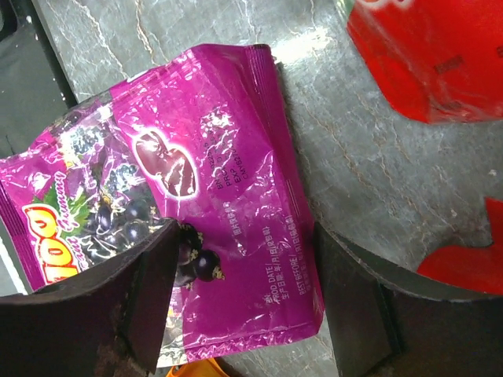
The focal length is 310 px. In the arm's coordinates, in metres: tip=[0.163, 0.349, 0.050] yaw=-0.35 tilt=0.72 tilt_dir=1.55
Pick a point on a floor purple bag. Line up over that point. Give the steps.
Floor purple bag: pixel (185, 141)
Going straight down, the gripper lands at: (246, 232)
Offset right in the image ≈ -0.023 m
Offset up in the image ≈ 0.044 m
Image right, in the arm's axes = (cos(yaw), sin(yaw)) = (cos(-0.35), sin(-0.35)) = (0.939, -0.343)
Image up, in the arm's axes = (-sin(yaw), cos(yaw)) = (0.343, 0.939)
Move = offset right * image right + offset up * image up = -0.023 * (0.939, -0.343) + 0.044 * (0.343, 0.939) = (-0.007, 0.049) m
New position = tip + move = (0.163, 0.349) + (-0.007, 0.049) = (0.156, 0.398) m
Distance to move = sqrt((-0.007)^2 + 0.049^2) = 0.049 m
Lined up before the move (within 0.02 m)? 0.049 >= 0.02, so no
